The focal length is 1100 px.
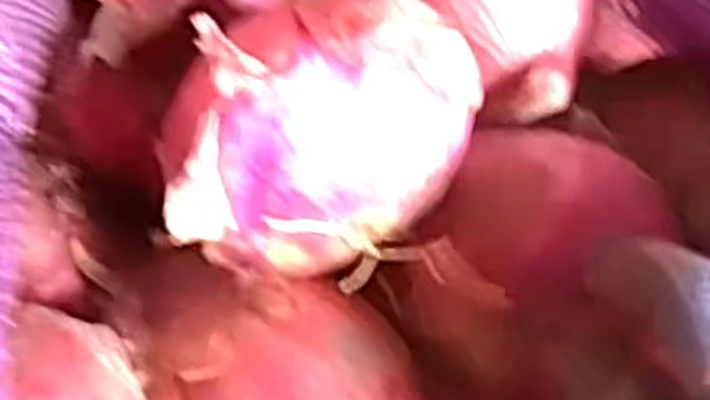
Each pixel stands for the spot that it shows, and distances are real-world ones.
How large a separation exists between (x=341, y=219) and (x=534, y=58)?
0.101 metres

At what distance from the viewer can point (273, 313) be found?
0.949 feet

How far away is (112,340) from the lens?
0.291 meters

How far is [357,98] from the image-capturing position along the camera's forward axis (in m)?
0.274

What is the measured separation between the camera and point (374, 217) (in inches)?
11.44

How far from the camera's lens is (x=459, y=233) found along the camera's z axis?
0.323m

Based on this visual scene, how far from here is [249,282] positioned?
0.298 m

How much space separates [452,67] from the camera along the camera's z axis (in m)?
0.286

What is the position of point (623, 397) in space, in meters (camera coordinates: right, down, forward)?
(0.062, 0.046, 0.260)

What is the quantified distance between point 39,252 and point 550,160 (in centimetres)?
15.3

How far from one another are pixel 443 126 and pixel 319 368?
7.2 cm

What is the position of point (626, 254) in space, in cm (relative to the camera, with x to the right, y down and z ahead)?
(6.9, 1.4, 28.3)

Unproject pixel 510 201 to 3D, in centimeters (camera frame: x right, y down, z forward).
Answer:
(4.5, 0.0, 32.2)

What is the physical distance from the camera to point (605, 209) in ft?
1.019

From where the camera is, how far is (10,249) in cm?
25.4
